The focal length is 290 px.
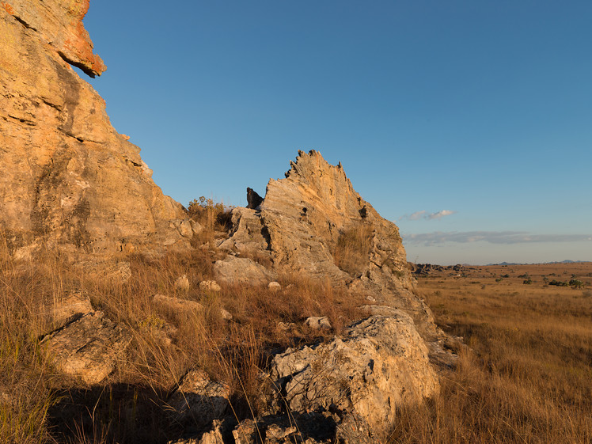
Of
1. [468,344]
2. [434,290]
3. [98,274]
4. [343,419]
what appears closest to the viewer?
[343,419]

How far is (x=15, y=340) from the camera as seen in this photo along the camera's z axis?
292 cm

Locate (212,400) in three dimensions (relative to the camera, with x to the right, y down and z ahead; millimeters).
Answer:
(-771, 1645, 2647)

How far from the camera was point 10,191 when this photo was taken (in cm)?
541

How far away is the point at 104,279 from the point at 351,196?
39.9 feet

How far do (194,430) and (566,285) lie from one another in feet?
165

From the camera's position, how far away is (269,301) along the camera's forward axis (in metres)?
5.06

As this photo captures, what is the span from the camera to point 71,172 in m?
6.35

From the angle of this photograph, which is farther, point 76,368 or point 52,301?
point 52,301

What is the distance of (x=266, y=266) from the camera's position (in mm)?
7942

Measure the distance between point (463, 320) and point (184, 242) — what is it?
13.3 metres

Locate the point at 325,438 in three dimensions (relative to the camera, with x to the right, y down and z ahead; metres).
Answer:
(0.22, 1.58, 2.09)

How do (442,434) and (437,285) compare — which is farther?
(437,285)

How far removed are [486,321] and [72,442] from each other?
1629cm

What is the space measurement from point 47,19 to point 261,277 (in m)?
7.51

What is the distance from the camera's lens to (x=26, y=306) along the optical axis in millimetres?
3328

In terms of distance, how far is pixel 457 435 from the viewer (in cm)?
273

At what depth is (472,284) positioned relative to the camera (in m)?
40.2

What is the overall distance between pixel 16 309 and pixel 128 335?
1367 millimetres

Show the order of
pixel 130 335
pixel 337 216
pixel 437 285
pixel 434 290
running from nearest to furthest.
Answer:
1. pixel 130 335
2. pixel 337 216
3. pixel 434 290
4. pixel 437 285

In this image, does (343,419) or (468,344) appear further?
(468,344)

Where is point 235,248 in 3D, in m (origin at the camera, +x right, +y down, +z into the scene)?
(-1.79, 0.78, 8.47)

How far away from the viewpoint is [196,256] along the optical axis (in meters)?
7.35
